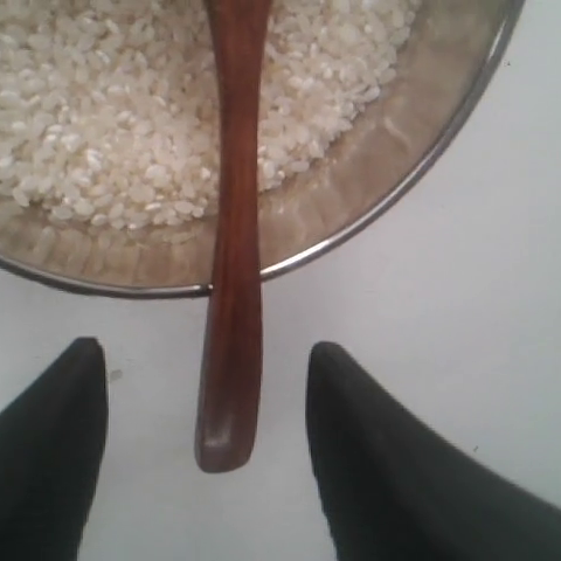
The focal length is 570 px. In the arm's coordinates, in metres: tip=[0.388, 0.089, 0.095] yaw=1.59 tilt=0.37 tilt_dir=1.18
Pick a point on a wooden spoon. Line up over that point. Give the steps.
Wooden spoon: pixel (231, 355)
Spot straight below the gripper: (121, 228)
Offset right in the picture ~ 0.011 m
Offset up in the picture ~ 0.000 m
Picture right, in the arm's axes = (cos(yaw), sin(yaw)) = (cos(1.59), sin(1.59)) = (-0.019, 1.000)
Picture up, in the arm's axes = (-sin(yaw), cos(yaw)) = (-1.000, -0.019)
Move = offset right * picture right + offset up * picture up = 0.011 * (-0.019, 1.000) + 0.000 * (-1.000, -0.019) = (0.000, 0.011) m
Goal = tip + move = (0.388, 0.089) + (0.000, 0.011) = (0.388, 0.100) m
Distance to move = sqrt(0.000**2 + 0.011**2) = 0.011 m
Lined up before the move (within 0.02 m)? 0.011 < 0.02, so yes
